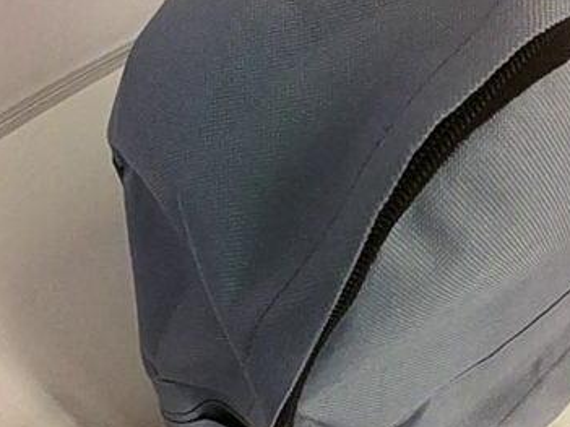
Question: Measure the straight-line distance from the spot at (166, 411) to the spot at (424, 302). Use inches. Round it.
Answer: Best guess: 6 inches.

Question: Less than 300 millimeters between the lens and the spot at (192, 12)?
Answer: yes

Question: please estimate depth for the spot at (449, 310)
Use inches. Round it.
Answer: 6 inches from the camera.

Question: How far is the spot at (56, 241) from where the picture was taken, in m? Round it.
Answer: Estimated at 0.46 meters.

